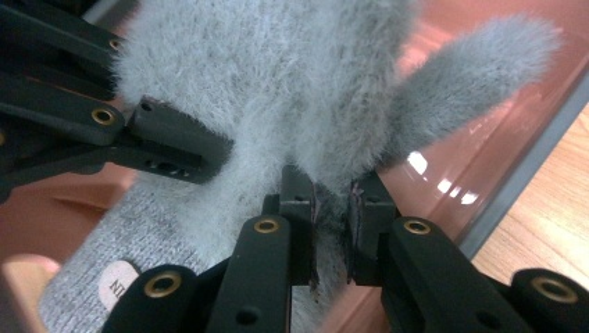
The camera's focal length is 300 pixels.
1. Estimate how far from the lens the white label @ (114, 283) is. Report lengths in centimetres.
10.9 centimetres
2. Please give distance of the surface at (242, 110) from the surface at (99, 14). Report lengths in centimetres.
19.0 centimetres
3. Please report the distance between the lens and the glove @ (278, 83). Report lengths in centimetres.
8.4 centimetres
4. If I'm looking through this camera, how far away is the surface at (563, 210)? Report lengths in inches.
6.1 inches
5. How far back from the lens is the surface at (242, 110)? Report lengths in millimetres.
92 millimetres
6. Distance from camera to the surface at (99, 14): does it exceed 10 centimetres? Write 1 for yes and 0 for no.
1
